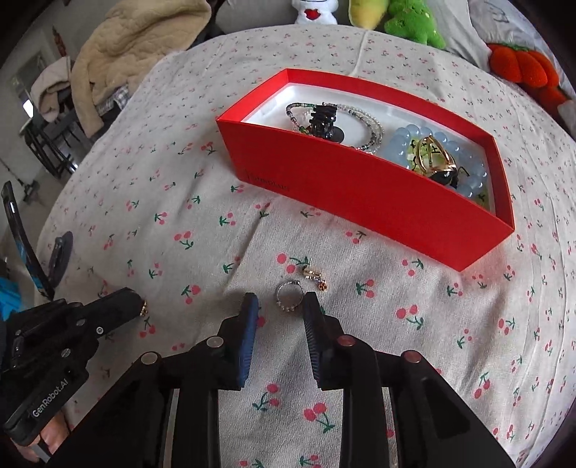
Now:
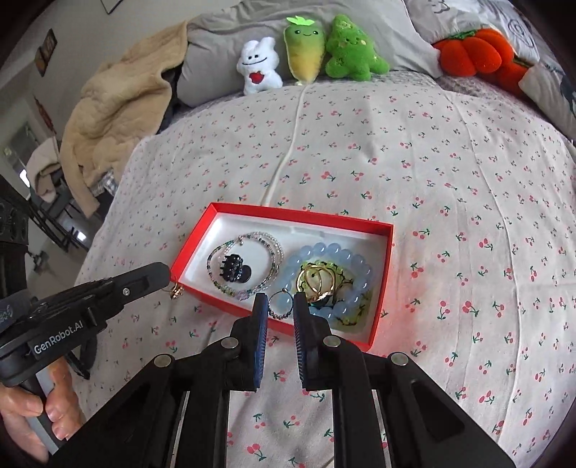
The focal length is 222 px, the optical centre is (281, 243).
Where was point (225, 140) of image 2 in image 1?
[278, 51]
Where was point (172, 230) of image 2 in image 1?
[206, 113]
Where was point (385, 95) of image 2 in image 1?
[447, 59]
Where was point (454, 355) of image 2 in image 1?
[532, 290]
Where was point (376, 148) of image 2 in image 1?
[443, 93]
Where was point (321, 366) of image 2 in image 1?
on the gripper
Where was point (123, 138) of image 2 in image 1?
[146, 55]
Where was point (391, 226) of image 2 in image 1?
[491, 136]
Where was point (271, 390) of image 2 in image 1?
[354, 309]
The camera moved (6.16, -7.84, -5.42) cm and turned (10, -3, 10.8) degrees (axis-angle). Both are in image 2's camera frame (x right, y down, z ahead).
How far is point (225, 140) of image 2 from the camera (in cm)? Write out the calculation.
In image 1: (278, 51)
Lens distortion: too large to triangulate
Estimated depth ≈ 39.4 cm
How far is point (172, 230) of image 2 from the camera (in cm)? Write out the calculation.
In image 1: (206, 113)
Lens distortion: too large to triangulate
Estimated depth ≈ 30.6 cm
